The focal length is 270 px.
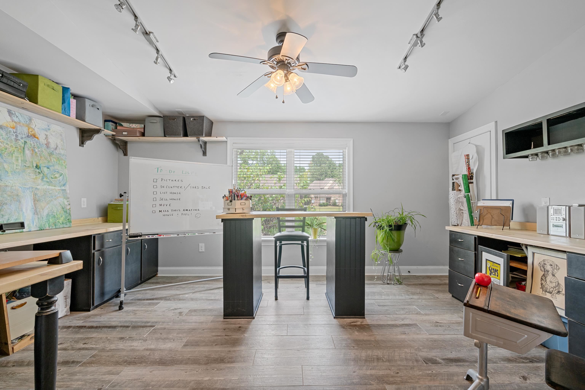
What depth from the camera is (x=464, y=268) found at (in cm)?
292

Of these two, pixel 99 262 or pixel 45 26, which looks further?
pixel 99 262

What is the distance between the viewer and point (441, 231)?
418cm

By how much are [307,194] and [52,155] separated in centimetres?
314

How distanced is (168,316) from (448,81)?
3.72m

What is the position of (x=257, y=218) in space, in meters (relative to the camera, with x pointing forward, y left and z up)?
(2.84, 0.36, -0.25)

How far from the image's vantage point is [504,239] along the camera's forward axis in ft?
7.45

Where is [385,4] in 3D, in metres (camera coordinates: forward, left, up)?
(1.80, -0.62, 1.27)

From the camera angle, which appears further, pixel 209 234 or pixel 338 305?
pixel 209 234

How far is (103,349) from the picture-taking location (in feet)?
6.68

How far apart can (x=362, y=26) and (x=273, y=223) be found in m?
2.94

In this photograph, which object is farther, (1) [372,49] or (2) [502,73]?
(2) [502,73]

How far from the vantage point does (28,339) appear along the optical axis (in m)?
2.09

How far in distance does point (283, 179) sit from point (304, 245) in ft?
4.66

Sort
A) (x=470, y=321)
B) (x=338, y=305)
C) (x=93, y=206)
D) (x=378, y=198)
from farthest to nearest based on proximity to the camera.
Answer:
(x=378, y=198) → (x=93, y=206) → (x=338, y=305) → (x=470, y=321)

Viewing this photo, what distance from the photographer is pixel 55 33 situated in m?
1.93

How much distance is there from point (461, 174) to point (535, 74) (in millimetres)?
1407

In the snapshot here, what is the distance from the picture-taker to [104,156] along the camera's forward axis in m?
3.71

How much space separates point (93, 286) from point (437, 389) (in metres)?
3.09

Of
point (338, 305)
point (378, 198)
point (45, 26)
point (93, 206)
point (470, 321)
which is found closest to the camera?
point (470, 321)

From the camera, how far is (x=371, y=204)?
4.19 meters

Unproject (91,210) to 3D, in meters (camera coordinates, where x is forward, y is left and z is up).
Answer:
(3.45, 2.57, -0.20)

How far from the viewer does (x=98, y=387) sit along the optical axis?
1.62 meters
